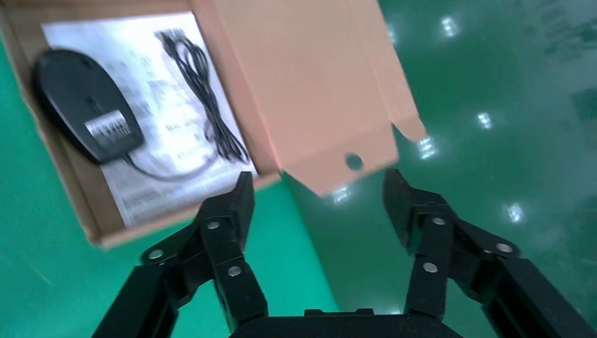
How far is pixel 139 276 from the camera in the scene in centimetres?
8.9

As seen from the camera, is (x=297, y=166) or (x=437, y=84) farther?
(x=437, y=84)

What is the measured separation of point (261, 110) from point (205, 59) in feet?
0.324

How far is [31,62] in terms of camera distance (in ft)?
0.904

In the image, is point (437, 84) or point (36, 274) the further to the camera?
point (437, 84)

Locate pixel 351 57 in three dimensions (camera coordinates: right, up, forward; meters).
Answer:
(0.066, 0.148, 0.394)

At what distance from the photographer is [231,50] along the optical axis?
12.71 inches

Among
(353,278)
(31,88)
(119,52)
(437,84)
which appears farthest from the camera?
(437,84)

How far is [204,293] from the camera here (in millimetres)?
324

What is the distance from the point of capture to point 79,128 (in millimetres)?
259

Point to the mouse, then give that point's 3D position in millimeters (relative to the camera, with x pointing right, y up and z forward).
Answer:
(84, 106), at (-187, 57, 263)

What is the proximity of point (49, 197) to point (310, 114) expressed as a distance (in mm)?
264

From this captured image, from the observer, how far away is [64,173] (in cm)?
27.0

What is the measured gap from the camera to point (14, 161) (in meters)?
0.263

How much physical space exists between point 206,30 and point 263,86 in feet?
0.323

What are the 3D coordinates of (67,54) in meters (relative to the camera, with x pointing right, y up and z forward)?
(-0.202, 0.102, 0.264)

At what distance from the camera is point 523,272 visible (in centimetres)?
8.9

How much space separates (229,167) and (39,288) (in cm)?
19.6
